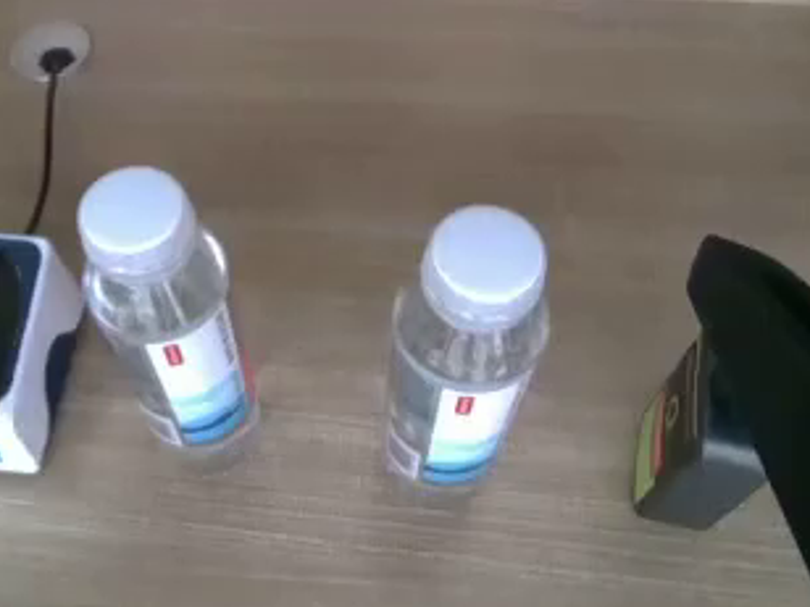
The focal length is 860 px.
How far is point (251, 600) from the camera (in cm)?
43.1
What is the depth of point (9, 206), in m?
0.560
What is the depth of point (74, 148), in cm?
58.2
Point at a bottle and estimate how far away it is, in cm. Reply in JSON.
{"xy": [472, 319], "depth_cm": 27.5}
